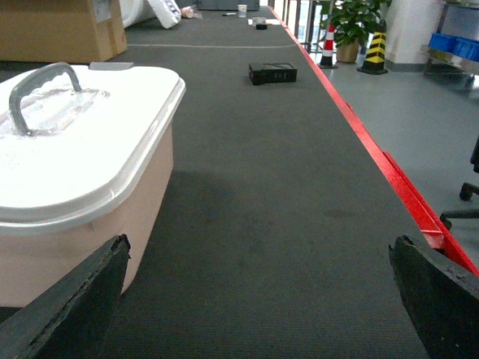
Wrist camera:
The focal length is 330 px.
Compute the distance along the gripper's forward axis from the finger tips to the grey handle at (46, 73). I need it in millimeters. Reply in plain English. It's 267 millimetres.
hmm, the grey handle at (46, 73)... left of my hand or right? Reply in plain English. The answer is left.
